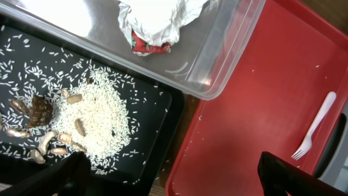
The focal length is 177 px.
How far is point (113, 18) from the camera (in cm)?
24.6
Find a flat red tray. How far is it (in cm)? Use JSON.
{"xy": [244, 136], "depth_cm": 32.7}
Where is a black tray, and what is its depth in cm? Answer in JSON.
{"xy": [159, 126], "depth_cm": 28.8}
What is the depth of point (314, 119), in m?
0.361
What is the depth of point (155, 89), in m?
0.277
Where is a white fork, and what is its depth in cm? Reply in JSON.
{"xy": [315, 125], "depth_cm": 36.2}
